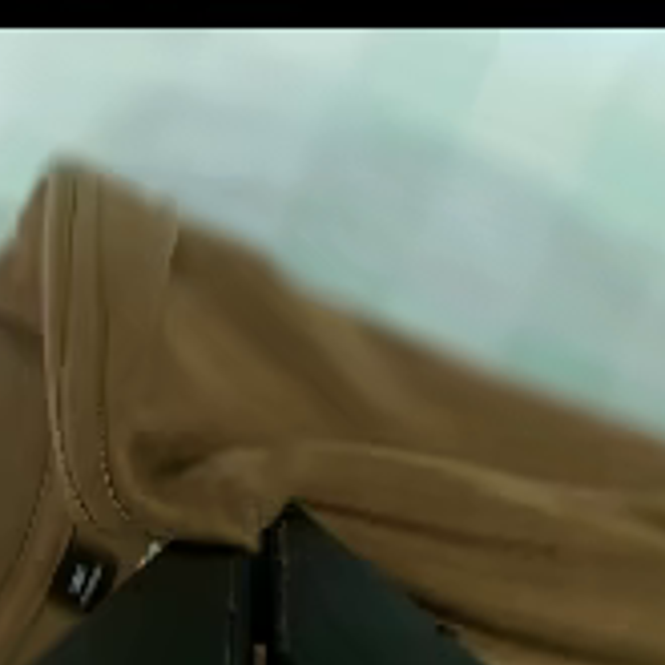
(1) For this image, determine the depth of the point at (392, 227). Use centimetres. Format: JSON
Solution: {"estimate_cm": 27.3}
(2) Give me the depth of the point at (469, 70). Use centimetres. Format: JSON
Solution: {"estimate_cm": 27.6}
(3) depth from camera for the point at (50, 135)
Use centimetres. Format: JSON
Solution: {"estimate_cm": 24.1}
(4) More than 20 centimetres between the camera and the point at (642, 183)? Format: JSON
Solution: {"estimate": true}
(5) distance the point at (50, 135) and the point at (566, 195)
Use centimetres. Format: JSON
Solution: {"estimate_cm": 14.7}
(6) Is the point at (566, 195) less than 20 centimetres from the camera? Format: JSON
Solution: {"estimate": false}
